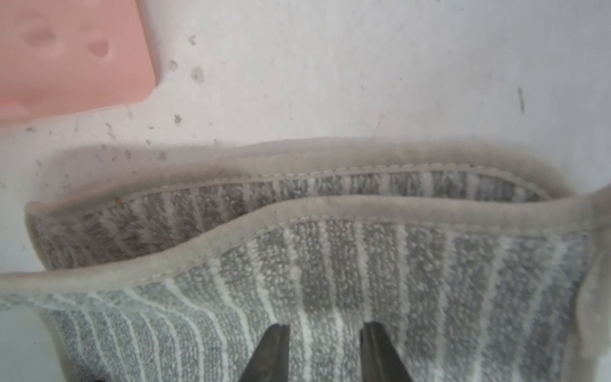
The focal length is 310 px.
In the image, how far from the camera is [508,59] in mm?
76

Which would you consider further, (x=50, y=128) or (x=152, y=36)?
(x=50, y=128)

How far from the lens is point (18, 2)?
75 mm

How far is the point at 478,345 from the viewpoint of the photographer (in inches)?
3.96

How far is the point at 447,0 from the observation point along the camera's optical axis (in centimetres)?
7.7

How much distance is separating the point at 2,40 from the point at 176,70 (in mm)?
45

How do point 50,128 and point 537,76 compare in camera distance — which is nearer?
point 537,76

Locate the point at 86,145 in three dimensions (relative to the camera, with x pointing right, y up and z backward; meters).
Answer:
(-0.091, 0.019, -0.136)

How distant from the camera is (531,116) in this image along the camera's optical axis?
0.078 m

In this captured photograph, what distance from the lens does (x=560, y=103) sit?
0.247 feet

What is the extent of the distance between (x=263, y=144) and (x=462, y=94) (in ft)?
0.214

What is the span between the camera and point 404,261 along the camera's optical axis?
97 millimetres

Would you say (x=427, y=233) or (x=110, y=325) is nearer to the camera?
(x=427, y=233)

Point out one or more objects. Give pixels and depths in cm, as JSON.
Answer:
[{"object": "dishcloth", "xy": [421, 269], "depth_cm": 9.7}]

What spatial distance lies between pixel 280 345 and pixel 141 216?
0.080m

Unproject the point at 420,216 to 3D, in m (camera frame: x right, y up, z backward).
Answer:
(0.035, -0.007, -0.091)

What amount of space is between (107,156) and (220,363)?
0.307 feet

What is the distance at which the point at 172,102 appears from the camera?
0.378ft
